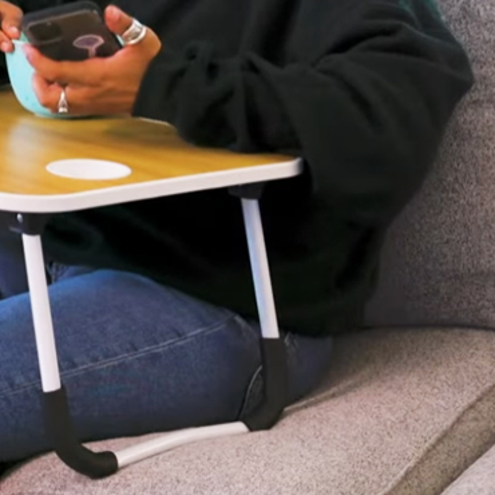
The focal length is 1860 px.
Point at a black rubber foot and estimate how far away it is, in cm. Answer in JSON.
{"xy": [272, 385], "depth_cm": 211.1}
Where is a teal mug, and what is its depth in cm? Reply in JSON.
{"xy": [26, 82], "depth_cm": 218.7}
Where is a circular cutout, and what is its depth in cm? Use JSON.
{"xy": [88, 169], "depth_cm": 191.6}
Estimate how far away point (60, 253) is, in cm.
227.6
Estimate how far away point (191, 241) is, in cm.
218.3
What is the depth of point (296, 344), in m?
2.188
